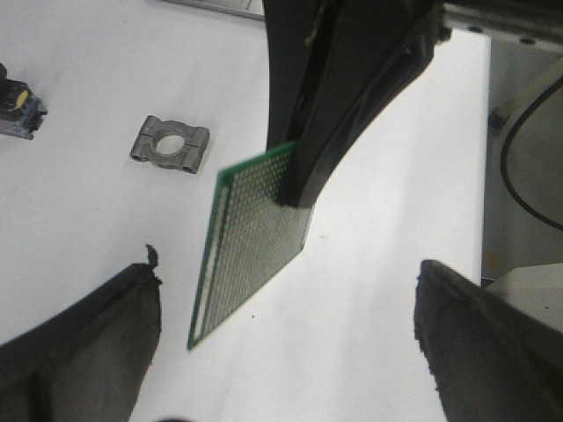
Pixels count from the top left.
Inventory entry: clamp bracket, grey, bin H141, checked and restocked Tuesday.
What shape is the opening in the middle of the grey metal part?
Round
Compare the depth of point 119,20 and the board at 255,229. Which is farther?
point 119,20
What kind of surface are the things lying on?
A plain white tabletop
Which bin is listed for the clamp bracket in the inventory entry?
H141
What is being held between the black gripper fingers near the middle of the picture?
It is a thin green-edged board with a grid of small dots on its face.
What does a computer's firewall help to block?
Unwanted network traffic
